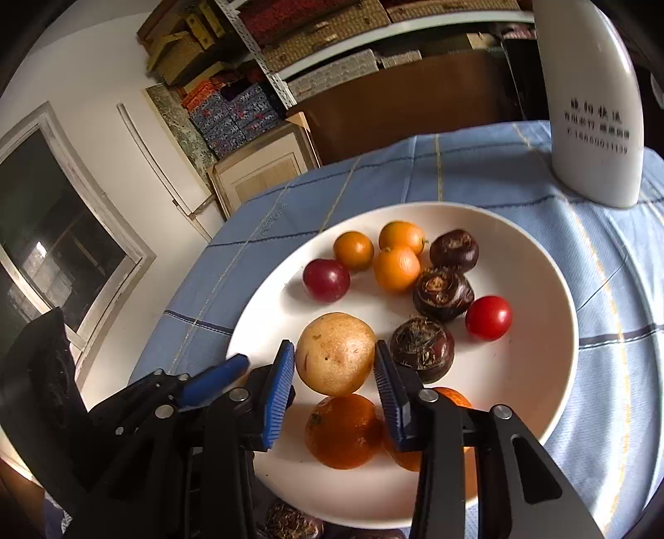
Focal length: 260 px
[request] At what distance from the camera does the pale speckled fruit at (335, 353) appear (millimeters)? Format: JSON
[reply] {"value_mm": 112}
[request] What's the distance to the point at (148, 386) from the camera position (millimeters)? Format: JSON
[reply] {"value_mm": 134}
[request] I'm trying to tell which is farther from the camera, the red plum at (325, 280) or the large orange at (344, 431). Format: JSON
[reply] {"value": "red plum"}
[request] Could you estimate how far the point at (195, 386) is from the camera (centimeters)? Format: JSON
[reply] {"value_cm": 13.9}
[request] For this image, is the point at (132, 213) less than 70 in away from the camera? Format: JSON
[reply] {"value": true}
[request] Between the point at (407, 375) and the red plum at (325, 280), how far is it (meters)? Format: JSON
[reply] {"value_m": 0.126}
